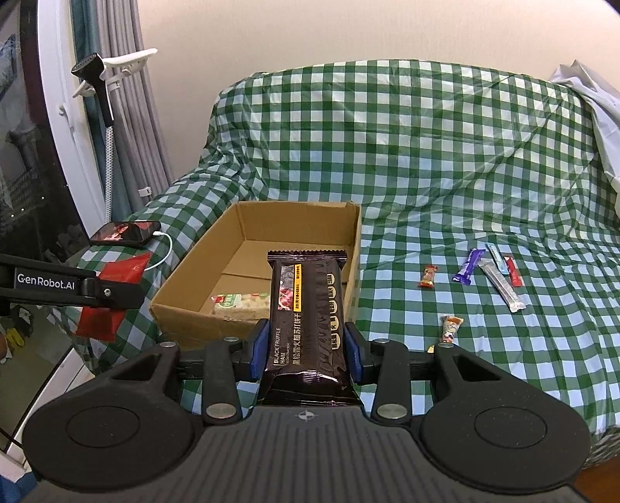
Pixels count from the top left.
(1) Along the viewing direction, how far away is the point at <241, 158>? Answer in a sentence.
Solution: It's 80.6 centimetres away.
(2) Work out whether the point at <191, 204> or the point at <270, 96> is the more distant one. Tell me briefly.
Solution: Farther: the point at <270, 96>
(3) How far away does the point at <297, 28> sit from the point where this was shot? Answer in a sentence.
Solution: That's 71.0 centimetres.
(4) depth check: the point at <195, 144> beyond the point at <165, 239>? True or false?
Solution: true
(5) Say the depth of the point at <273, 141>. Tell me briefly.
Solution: Roughly 77.7 centimetres from the viewpoint.
